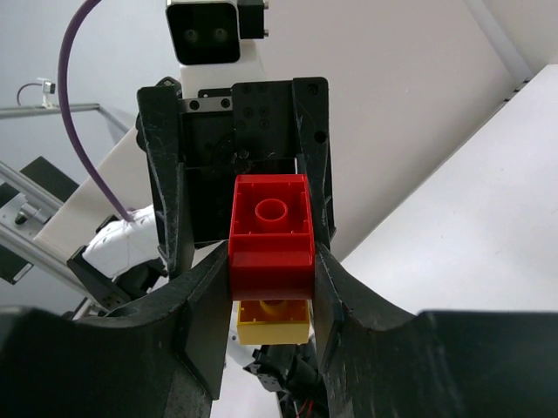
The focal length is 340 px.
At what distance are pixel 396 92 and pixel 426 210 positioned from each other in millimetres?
283

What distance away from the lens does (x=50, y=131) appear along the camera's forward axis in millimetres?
1954

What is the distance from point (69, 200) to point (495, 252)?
0.830 meters

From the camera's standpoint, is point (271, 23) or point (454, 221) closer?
point (454, 221)

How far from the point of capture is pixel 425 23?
756mm

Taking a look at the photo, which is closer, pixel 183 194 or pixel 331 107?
pixel 183 194

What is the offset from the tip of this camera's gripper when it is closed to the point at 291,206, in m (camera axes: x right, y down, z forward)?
(0.008, -0.019, 0.001)

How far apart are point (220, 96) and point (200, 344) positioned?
0.580 feet

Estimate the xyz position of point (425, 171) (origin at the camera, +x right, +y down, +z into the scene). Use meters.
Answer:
(0.346, -0.089, 0.853)

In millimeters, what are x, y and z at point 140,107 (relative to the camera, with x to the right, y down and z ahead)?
(-84, -57, 196)

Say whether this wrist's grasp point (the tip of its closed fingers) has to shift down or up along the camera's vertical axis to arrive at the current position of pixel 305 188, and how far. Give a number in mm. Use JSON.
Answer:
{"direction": "up", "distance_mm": 27}

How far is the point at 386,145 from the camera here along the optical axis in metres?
0.821

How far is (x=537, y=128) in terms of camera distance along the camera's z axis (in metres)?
0.645

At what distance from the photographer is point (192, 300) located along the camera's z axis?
8.4 cm

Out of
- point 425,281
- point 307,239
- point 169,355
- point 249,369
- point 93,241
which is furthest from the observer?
point 425,281

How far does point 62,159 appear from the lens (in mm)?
2008

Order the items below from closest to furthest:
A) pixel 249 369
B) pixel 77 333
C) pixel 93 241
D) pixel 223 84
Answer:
pixel 77 333, pixel 223 84, pixel 93 241, pixel 249 369

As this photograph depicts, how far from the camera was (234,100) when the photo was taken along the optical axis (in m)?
0.212

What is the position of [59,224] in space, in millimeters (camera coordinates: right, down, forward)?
(-501, 39, 747)

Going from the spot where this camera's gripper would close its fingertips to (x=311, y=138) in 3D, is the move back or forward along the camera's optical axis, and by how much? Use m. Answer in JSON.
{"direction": "forward", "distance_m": 0.051}

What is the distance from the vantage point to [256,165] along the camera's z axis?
22.0 centimetres

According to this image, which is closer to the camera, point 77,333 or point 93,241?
point 77,333

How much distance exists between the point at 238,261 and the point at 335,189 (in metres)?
0.722

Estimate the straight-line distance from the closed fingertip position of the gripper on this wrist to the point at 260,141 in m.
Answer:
0.093

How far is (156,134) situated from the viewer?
0.632 ft

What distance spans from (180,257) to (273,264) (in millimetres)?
57

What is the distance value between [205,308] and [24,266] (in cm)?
102.1
